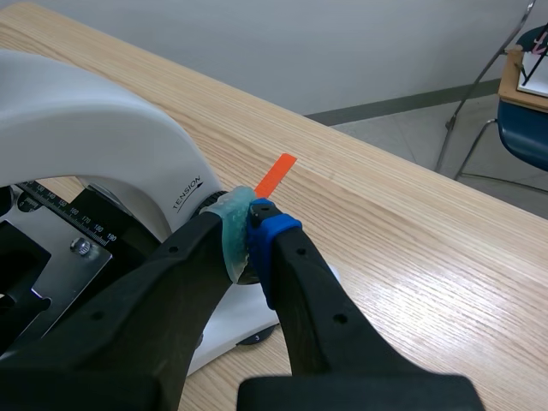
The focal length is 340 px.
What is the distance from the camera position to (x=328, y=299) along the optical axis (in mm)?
72

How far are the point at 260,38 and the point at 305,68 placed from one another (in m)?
0.205

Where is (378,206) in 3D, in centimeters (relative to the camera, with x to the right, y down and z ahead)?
(11.5, 0.4, 38.7)

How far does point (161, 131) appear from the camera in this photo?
0.548 feet

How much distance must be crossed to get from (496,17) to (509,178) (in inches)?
23.27

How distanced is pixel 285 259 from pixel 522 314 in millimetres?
340

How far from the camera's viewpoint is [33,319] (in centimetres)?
15.5

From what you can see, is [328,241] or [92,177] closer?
[92,177]

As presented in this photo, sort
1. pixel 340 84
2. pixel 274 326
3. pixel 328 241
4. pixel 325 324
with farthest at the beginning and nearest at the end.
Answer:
1. pixel 340 84
2. pixel 328 241
3. pixel 274 326
4. pixel 325 324

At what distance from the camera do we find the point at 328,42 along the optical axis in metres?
1.121

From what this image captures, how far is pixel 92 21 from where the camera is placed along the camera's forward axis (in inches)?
34.52

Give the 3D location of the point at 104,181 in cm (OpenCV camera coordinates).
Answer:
(-8.3, -1.1, 15.7)

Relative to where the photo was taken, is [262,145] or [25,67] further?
[262,145]

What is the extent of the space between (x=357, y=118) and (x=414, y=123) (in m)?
0.261

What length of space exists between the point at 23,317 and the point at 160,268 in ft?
0.413

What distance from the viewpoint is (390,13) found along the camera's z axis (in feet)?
3.491

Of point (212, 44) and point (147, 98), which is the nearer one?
point (147, 98)

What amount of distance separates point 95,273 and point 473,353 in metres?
0.322

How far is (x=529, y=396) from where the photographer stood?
286 mm

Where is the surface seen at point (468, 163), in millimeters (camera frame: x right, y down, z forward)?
(764, -164, 1341)

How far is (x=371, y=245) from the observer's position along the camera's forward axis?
0.364m

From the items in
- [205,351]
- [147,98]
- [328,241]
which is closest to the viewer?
[205,351]

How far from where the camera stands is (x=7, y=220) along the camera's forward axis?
180 mm
